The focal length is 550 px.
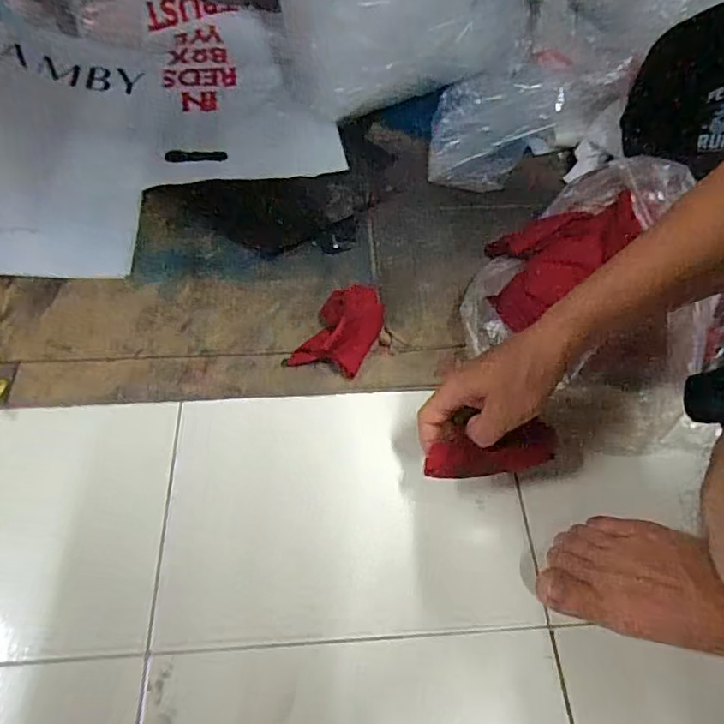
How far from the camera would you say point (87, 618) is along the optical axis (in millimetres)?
427

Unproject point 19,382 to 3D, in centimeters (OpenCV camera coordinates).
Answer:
(-32.7, 2.0, 52.7)

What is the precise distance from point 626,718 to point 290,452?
32.8 centimetres

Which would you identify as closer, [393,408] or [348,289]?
[393,408]

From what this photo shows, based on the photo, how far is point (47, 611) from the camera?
0.432m

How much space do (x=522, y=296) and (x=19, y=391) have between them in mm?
496

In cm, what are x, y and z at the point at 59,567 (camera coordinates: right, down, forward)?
(-25.0, 17.0, 45.6)

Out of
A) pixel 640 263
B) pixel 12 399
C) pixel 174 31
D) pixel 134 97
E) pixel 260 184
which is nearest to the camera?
pixel 640 263

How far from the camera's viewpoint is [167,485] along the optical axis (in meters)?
0.494

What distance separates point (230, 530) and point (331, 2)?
1.910 feet

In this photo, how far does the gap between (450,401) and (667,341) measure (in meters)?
0.262

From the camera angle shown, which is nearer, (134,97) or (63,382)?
(63,382)

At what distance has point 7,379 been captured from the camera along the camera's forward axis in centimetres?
52.5

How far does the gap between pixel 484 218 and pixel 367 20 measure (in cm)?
25.9

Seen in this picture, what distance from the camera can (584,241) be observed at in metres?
0.549

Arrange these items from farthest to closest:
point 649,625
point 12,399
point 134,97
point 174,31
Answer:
point 174,31, point 134,97, point 12,399, point 649,625

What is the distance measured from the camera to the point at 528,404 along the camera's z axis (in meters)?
0.388

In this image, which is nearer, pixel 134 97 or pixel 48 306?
pixel 48 306

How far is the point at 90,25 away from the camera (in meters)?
0.827

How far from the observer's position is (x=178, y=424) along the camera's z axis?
1.689 ft

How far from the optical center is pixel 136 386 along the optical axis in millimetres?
526

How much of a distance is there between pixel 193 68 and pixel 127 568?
678mm

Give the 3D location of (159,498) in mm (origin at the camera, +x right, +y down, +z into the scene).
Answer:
(-180, 121, 490)
